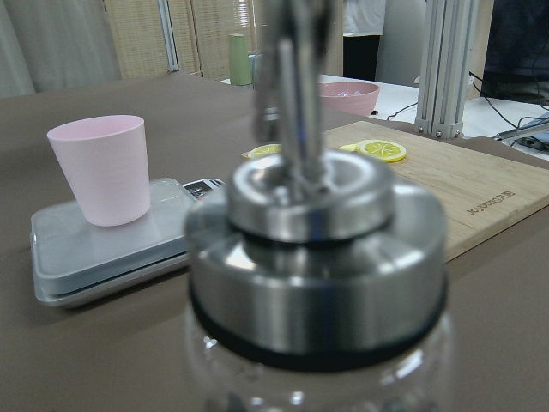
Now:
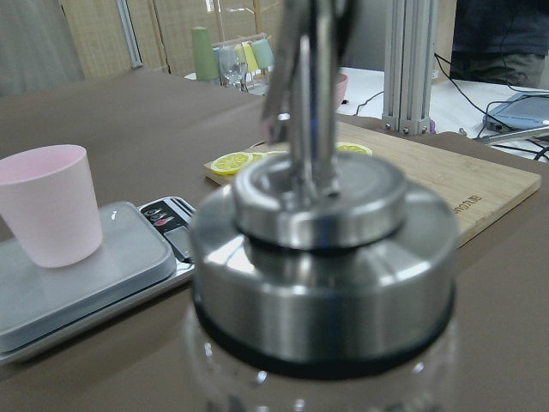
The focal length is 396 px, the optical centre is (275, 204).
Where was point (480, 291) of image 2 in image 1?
[512, 276]
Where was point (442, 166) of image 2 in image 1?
[475, 165]
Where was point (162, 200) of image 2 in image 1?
[202, 181]
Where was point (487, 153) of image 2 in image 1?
[521, 156]
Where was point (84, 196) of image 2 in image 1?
[137, 161]
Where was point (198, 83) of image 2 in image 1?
[232, 87]
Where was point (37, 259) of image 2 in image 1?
[88, 218]
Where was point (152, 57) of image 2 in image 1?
[187, 63]
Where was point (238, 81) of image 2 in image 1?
hidden
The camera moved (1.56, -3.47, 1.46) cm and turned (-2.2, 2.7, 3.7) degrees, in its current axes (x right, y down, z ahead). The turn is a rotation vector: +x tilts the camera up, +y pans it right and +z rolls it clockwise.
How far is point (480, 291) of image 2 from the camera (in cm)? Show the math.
In image 1: (512, 276)
Lens distortion: small
Corrected for the turn = (512, 276) rotated by (2.2, -2.7, -3.7) degrees = (490, 244)
Parallax in y = 244 - 291 = -47 px
Pixels from centre = 244 - 204 = 40 px
Depth = (focal length * move down - pixels from centre * move ahead) / parallax = (396 * (-3.47) - 40 * 1.46) / (-47) = (-1374.12 - 58.4) / (-47) = -1432.52 / (-47) = 30.5 cm
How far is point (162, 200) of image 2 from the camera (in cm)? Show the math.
In image 1: (202, 181)
Lens distortion: small
Corrected for the turn = (202, 181) rotated by (2.2, -2.7, -3.7) degrees = (180, 171)
Parallax in y = 171 - 200 = -29 px
Pixels from centre = 171 - 204 = -33 px
Depth = (focal length * move down - pixels from centre * move ahead) / parallax = (396 * (-3.47) - (-33) * 1.46) / (-29) = (-1374.12 - (-48.18)) / (-29) = -1325.94 / (-29) = 45.7 cm
